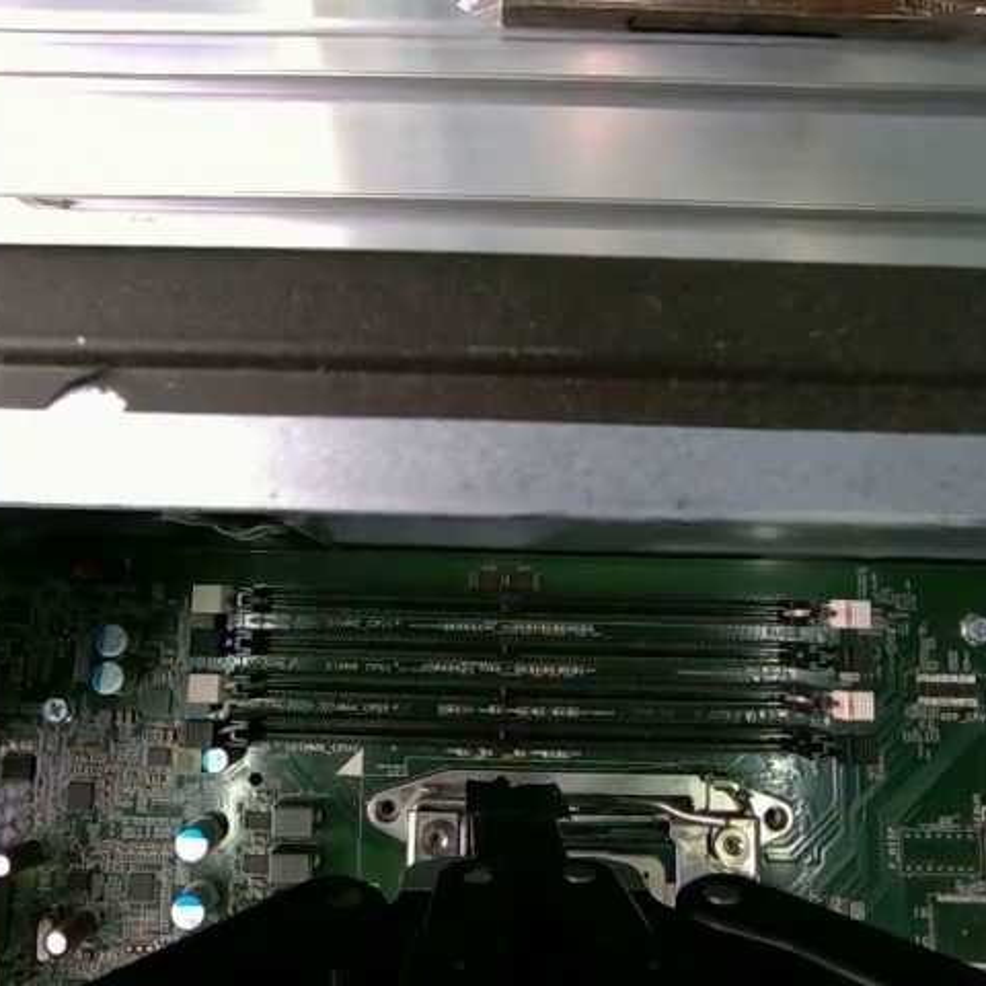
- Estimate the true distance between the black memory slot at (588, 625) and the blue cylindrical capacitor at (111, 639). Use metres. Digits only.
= 0.115
